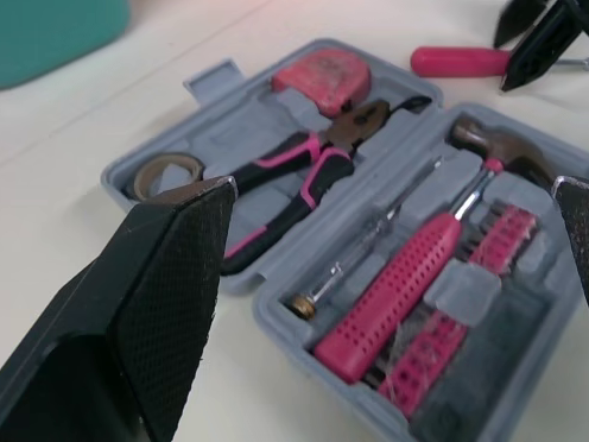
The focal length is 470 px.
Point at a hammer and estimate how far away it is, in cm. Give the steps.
Position in the image: (504, 150)
Edge pixels: (450, 131), (553, 169)
Apparent size = sqrt((553 - 450)^2 + (169 - 131)^2) = 110 px
Real size ≈ 6.6 cm
Distance from the camera = focal length * real size / apparent size = 470 * 6.6 / 110 = 28.2 cm
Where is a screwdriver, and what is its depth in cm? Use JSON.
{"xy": [303, 304], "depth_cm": 22.0}
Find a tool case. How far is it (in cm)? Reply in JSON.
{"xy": [512, 311], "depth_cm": 22.5}
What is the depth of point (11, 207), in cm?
27.5
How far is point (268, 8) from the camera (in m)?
0.444
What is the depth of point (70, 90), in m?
0.357
